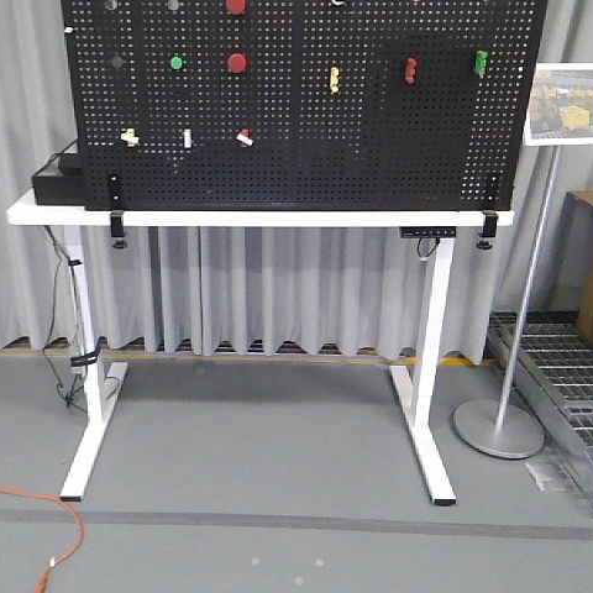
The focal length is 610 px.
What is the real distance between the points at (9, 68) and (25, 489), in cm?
136.4
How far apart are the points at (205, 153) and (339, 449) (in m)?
1.069
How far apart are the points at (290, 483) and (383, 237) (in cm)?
92.6
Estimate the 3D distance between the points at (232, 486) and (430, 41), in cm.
129.0
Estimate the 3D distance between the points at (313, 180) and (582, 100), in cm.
74.3
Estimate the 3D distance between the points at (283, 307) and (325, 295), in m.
0.167
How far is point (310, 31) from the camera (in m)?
1.260
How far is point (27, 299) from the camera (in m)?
2.440
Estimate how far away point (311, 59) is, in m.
1.286
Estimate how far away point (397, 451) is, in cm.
192.4
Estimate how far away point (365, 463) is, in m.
1.885
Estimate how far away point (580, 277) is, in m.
2.379
